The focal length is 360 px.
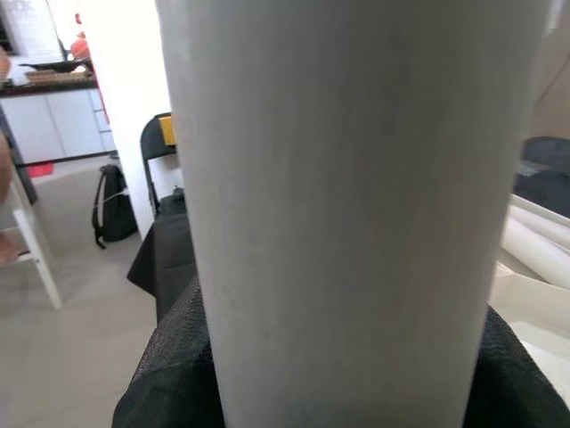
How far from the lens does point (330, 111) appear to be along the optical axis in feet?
0.144

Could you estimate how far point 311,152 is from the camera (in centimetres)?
4.6

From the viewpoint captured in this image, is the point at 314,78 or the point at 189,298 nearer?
the point at 314,78

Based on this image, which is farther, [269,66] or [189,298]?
[189,298]

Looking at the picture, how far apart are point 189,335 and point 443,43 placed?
0.057m

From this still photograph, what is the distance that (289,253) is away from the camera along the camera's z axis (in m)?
0.052

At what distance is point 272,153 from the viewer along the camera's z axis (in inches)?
1.87

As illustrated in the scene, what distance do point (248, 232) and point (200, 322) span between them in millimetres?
22

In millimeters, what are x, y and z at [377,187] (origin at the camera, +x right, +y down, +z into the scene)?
(12, -3, 47)

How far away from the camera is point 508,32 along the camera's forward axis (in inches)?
1.67

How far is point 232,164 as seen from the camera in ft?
0.166

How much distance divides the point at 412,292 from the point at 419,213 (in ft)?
0.040

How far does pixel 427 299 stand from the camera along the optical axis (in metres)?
0.054

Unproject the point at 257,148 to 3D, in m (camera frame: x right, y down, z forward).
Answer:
(-0.004, -0.008, 0.048)

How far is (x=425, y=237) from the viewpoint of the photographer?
1.96 inches

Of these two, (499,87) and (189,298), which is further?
(189,298)

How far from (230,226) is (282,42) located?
2.7cm

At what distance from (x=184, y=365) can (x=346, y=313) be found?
0.089 ft

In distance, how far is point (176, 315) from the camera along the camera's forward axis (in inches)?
2.59

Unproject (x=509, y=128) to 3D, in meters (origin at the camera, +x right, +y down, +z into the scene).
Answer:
(0.030, -0.011, 0.048)
